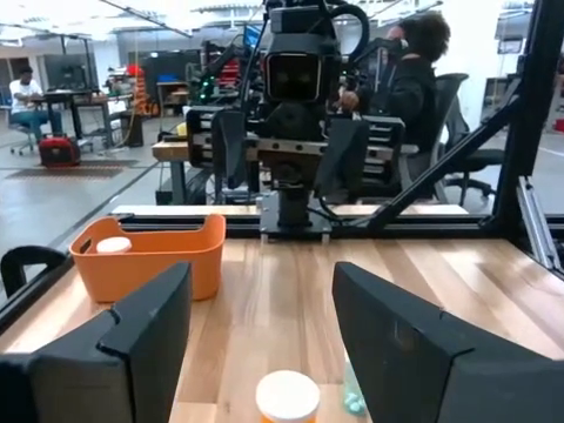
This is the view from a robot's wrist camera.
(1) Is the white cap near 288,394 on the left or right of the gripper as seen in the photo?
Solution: Right, judging by the image.
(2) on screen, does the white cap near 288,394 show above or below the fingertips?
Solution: The white cap near 288,394 appears below the fingertips in the photo.
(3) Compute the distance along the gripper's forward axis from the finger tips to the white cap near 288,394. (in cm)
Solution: Around 11.6 centimeters forward.
